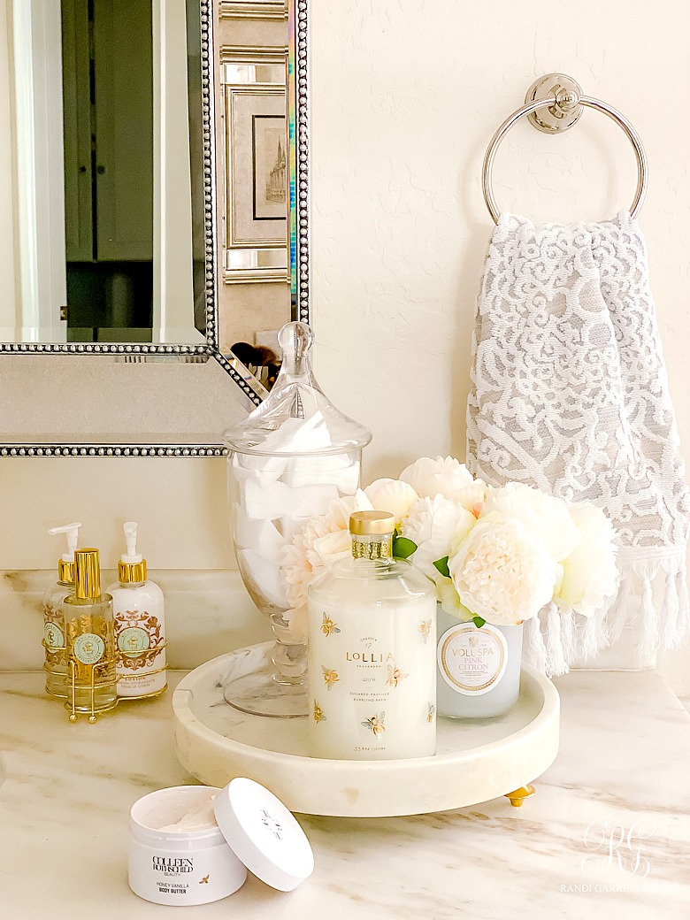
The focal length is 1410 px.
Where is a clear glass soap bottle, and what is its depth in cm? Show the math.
Position in the image: (372, 651)
Endpoints: (371, 511), (372, 758)
Size in pixels = √((372 - 371)² + (758 - 511)²) = 247 px
Actual size ≈ 18.3 cm
Depth = focal length · actual size / size in pixels = 1410 · 18.3 / 247 = 104.5 cm
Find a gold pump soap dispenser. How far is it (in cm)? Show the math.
Position in the image: (137, 625)
Endpoints: (130, 521), (142, 697)
Size in pixels = √((142 - 130)² + (697 - 521)²) = 176 px
Actual size ≈ 16.4 cm
Depth = focal length · actual size / size in pixels = 1410 · 16.4 / 176 = 131.4 cm
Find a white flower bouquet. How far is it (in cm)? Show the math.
Position in the image: (471, 546)
Endpoints: (300, 532), (615, 556)
Size in pixels = √((615 - 300)² + (556 - 532)²) = 316 px
Actual size ≈ 24.8 cm
Depth = focal length · actual size / size in pixels = 1410 · 24.8 / 316 = 110.7 cm
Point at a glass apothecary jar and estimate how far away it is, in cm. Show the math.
Position in the image: (281, 504)
Endpoints: (262, 714), (303, 325)
Size in pixels = √((303 - 262)² + (714 - 325)²) = 391 px
Actual size ≈ 33.3 cm
Depth = focal length · actual size / size in pixels = 1410 · 33.3 / 391 = 120.1 cm
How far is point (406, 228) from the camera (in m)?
1.370
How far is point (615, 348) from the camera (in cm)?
130.2
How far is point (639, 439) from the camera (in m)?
1.316
